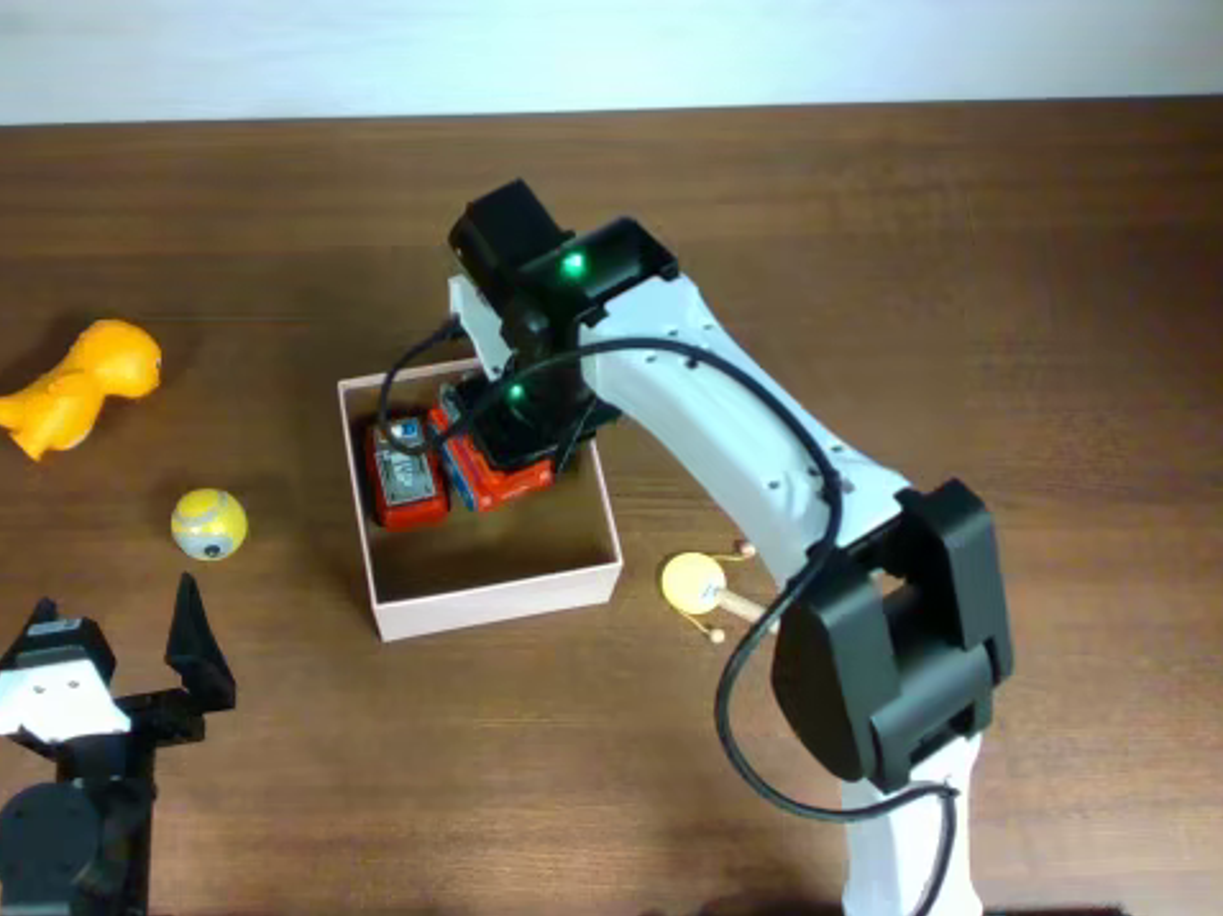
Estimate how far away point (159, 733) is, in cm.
72.4
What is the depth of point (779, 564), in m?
0.524
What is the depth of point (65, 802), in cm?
60.1
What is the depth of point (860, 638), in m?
0.487
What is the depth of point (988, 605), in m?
0.512
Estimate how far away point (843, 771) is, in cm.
53.7
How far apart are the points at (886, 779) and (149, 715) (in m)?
0.415
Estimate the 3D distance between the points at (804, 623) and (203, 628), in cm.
41.4
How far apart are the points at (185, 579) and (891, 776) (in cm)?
44.4
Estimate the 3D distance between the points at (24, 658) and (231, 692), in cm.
13.0
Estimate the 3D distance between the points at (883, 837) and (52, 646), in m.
0.522
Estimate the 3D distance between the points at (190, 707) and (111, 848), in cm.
13.1
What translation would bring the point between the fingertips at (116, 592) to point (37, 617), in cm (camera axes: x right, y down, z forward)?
-4.7, 1.5, -1.4
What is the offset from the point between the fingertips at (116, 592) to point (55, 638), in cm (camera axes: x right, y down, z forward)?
-4.2, 3.1, 0.3
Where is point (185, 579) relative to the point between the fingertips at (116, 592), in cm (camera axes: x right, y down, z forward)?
4.9, -1.0, -1.5
